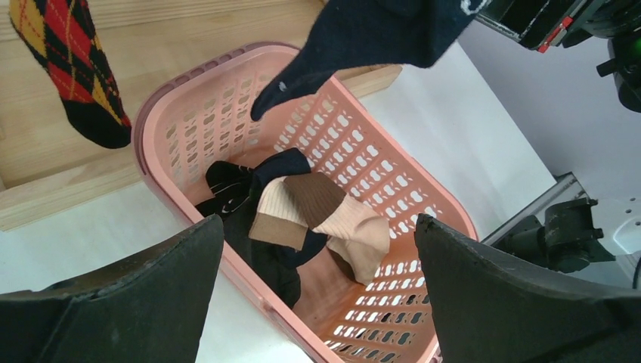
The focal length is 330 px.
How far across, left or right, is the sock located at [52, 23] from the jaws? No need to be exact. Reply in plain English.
Relative to the jaws, the side-to-side position of the sock located at [52, 23] is 0.16 m to the left.

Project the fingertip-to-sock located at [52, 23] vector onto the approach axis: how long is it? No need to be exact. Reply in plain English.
Ignoring sideways offset, the sock located at [52, 23] is ahead of the fingertips along the gripper's axis by 0.12 m.

